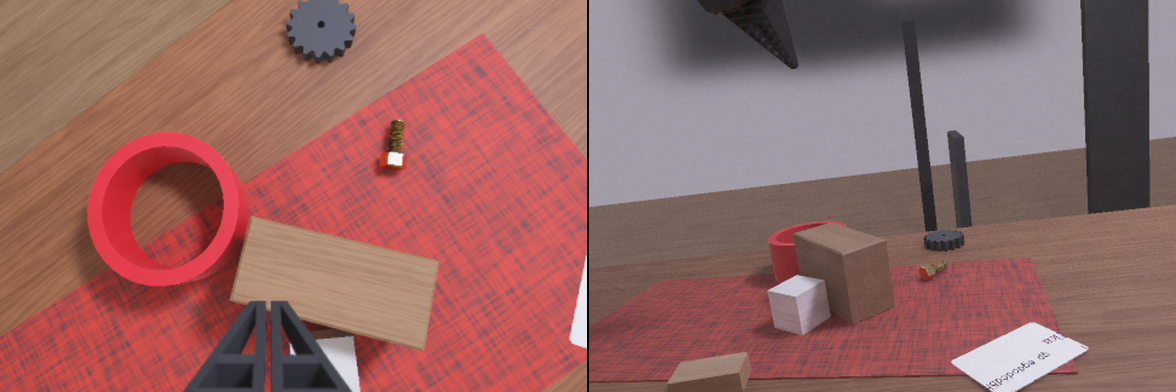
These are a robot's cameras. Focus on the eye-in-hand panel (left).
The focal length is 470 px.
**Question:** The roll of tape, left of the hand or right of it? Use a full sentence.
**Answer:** To reach the roll of tape, the hand has to go left.

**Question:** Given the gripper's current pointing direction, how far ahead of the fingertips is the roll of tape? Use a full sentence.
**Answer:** For the fingertips to be even with the roll of tape, the arm must advance 20.8 cm.

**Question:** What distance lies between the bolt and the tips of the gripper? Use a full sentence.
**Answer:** The bolt is located 24.6 cm from the end effector's fingertips.

